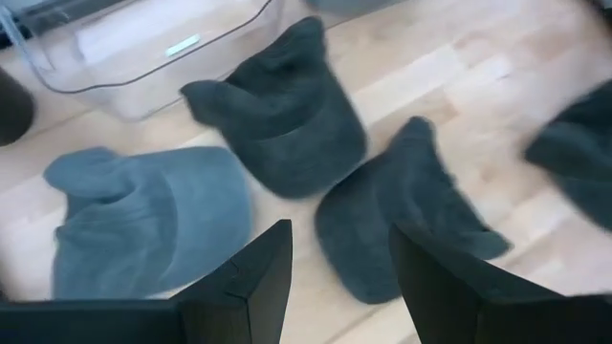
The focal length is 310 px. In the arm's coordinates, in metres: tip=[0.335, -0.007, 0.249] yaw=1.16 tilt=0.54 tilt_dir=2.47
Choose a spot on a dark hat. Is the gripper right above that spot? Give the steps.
Dark hat: pixel (400, 189)
Spot straight below the gripper: (283, 229)
Error right in the image ≈ 0.122 m
Error up in the image ≈ 0.041 m
Image right, in the arm's axes = (cos(yaw), sin(yaw)) = (cos(1.16), sin(1.16)) = (0.399, 0.917)
Image up, in the arm's axes = (-sin(yaw), cos(yaw)) = (-0.917, 0.399)
Move = error right * image right + error up * image up = 0.122 * (0.399, 0.917) + 0.041 * (-0.917, 0.399) = (0.011, 0.128) m
New position = tip + move = (0.335, -0.007) + (0.011, 0.128) = (0.346, 0.121) m
Distance to move = sqrt(0.011^2 + 0.128^2) = 0.128 m
Lined up (within 0.02 m)? 0.128 >= 0.02, so no
